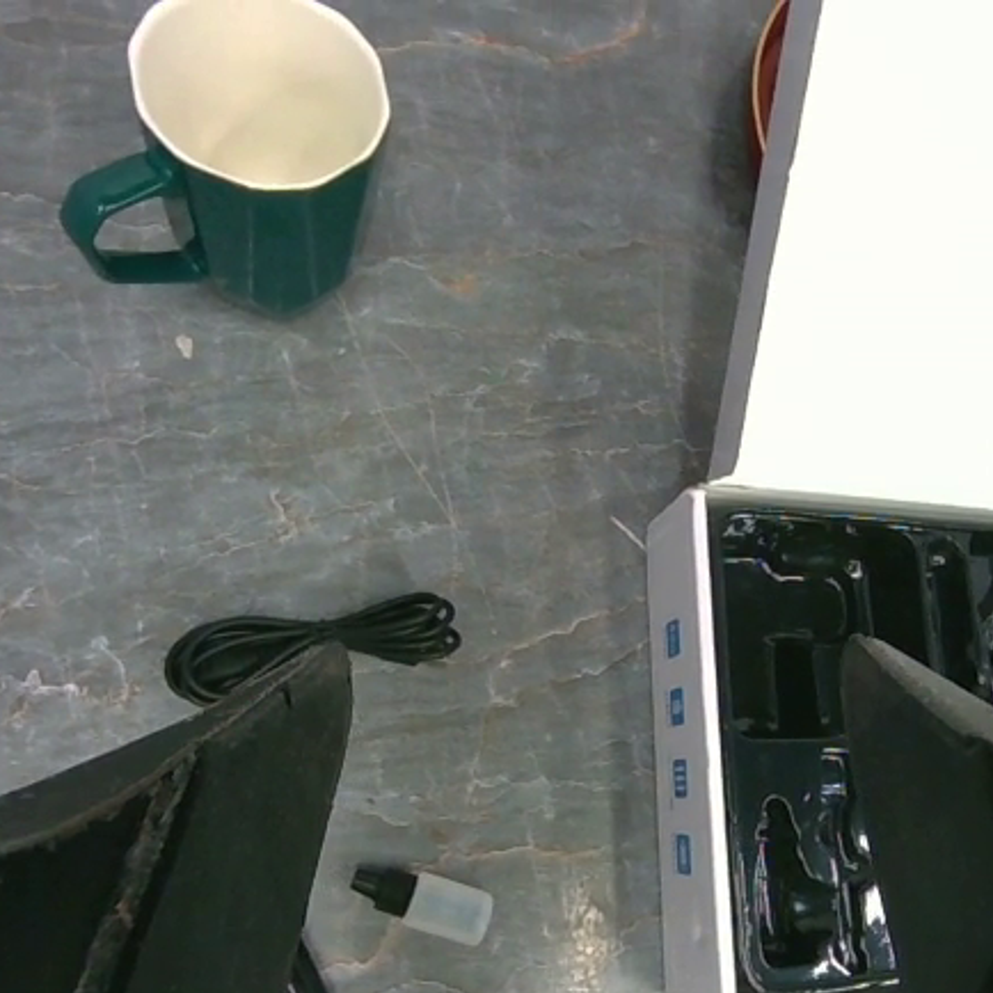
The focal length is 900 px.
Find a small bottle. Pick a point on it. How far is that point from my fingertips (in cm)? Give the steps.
Where the fingertips would meet: at (595, 664), depth ~ 14.9 cm
Small bottle: at (422, 904), depth ~ 33.8 cm
Ahead = object depth - fingertip depth = 33.8 - 14.9 = 18.9 cm
Right of the fingertips ~ -6.8 cm
Down from the fingertips ~ 11.5 cm
Total distance = sqrt(ahead**2 + right**2 + down**2) = sqrt(18.9**2 + (-6.8)**2 + 11.5**2) = 23.1 cm
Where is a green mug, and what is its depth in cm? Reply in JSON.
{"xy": [261, 138], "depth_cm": 35.0}
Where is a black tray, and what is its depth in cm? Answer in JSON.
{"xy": [790, 687], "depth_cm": 40.1}
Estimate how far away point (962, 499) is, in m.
0.412
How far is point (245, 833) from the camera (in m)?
0.106
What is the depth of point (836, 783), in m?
0.365
